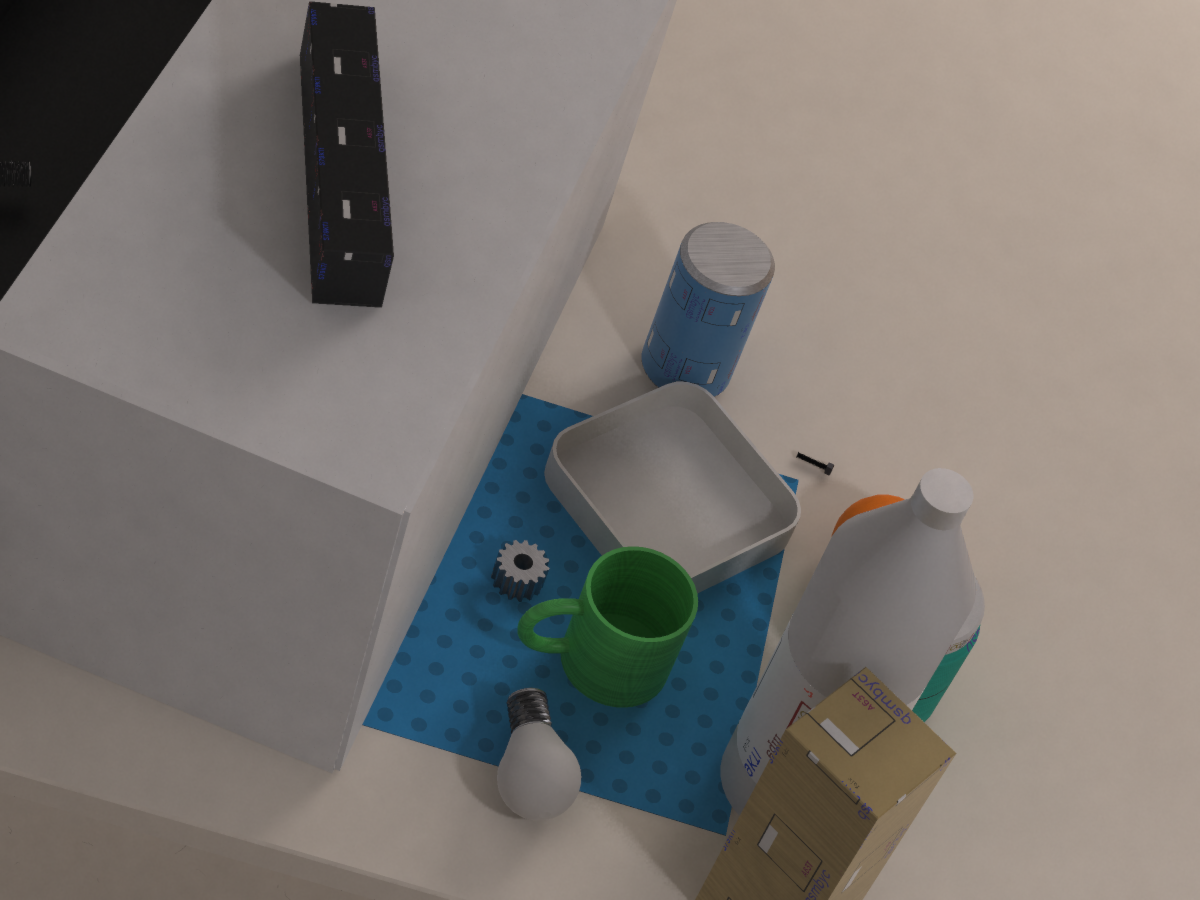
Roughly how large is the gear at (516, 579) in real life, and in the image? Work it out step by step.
Real size ≈ 3.7 cm
Opposite edges: (510, 599), (528, 545)
Apparent size = √((528 - 510)² + (599 - 545)²) = 57 px
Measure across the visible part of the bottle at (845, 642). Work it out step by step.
Real size ≈ 8.6 cm
Opposite edges: (792, 616), (927, 683)
Apparent size = √((927 - 792)² + (683 - 616)²) = 151 px
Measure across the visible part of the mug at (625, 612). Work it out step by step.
Real size ≈ 10.0 cm
Opposite edges: (569, 679), (671, 559)
Apparent size = √((671 - 569)² + (679 - 559)²) = 157 px
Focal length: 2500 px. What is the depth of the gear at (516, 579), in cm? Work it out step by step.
Distance from the camera = focal length × real size / apparent size = 2500 × 3.7 / 57 = 162.3 cm
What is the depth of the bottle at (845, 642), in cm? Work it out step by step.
Distance from the camera = focal length × real size / apparent size = 2500 × 8.6 / 151 = 142.4 cm
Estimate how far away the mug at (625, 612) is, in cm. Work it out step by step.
Distance from the camera = focal length × real size / apparent size = 2500 × 10.0 / 157 = 159.2 cm
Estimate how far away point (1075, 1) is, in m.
2.133
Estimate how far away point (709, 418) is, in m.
1.742
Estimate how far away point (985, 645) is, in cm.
168.7
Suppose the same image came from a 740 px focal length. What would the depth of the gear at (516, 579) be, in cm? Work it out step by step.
Distance from the camera = focal length × real size / apparent size = 740 × 3.7 / 57 = 48.0 cm
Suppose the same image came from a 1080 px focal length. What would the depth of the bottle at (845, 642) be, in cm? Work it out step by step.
Distance from the camera = focal length × real size / apparent size = 1080 × 8.6 / 151 = 61.5 cm
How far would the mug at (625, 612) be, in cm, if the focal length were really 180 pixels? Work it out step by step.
Distance from the camera = focal length × real size / apparent size = 180 × 10.0 / 157 = 11.5 cm
